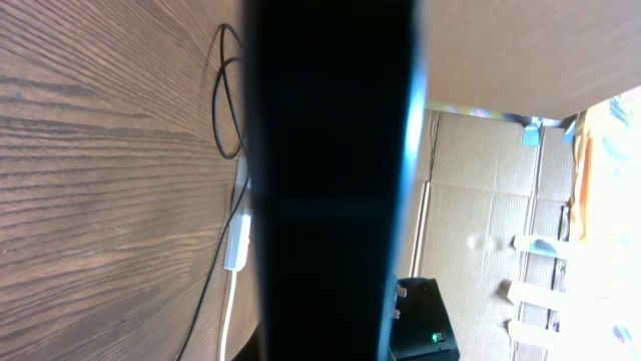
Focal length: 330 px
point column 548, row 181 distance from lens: 931 mm
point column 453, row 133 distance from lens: 954 mm
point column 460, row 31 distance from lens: 559 mm
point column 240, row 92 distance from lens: 530 mm
